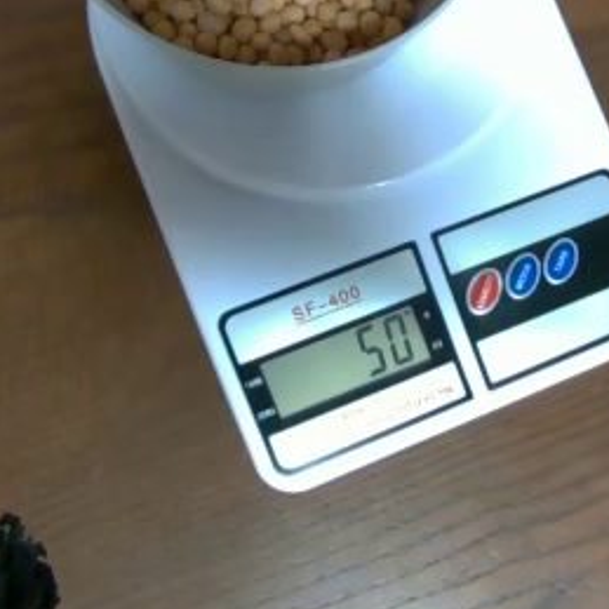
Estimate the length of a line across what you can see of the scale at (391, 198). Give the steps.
Actual span ≈ 15.0 cm
Edge pixels: (149, 194), (565, 33)
Span in the image = √((565 - 149)² + (194 - 33)²) = 446 px
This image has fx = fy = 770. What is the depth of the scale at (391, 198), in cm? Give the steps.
Distance from the camera = focal length · actual span / span in the image = 770 · 15.0 / 446 = 25.9 cm
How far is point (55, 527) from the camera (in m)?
0.245
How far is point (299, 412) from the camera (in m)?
0.243
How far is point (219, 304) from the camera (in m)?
0.238
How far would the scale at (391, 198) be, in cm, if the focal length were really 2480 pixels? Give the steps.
Distance from the camera = focal length · actual span / span in the image = 2480 · 15.0 / 446 = 83.4 cm
